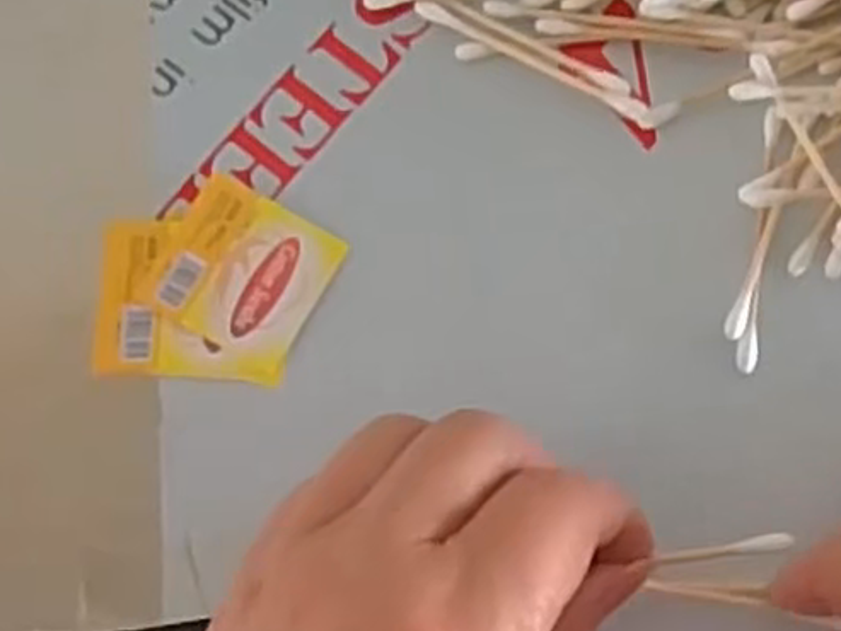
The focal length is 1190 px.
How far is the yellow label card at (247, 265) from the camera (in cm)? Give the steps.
Edges: (164, 224), (314, 311)
Physical size ≈ 4.6 cm
Size in the image = √((314 − 164)² + (311 − 224)²) = 173 px
Distance from the camera = focal length × physical size / size in the image = 1190 × 4.6 / 173 = 31.6 cm
